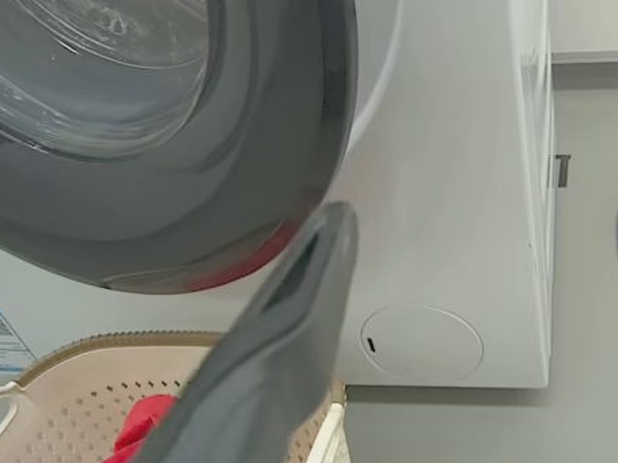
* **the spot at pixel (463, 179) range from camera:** 0.46 m
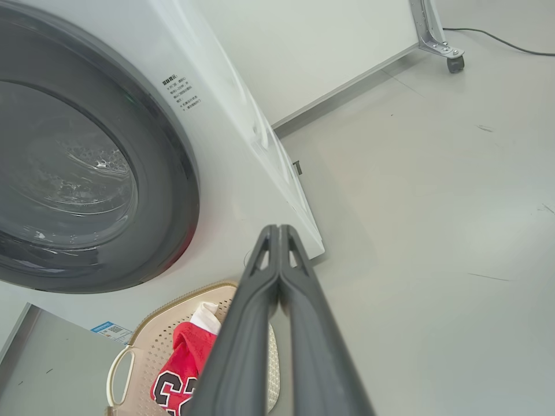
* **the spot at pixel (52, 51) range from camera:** 0.32 m
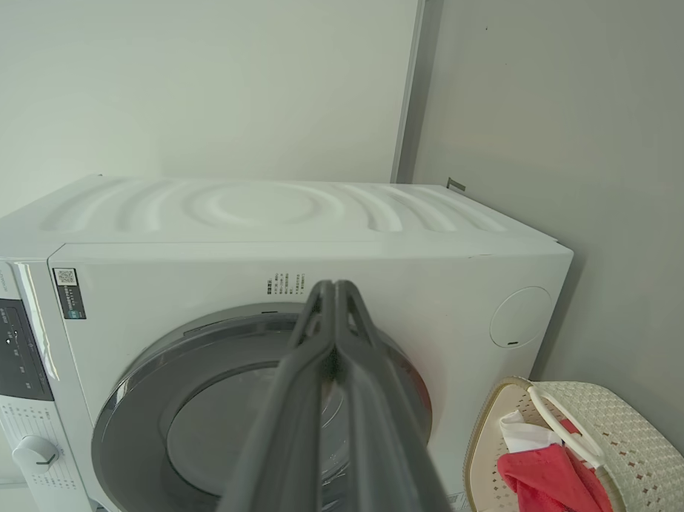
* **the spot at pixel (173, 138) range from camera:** 0.94 m
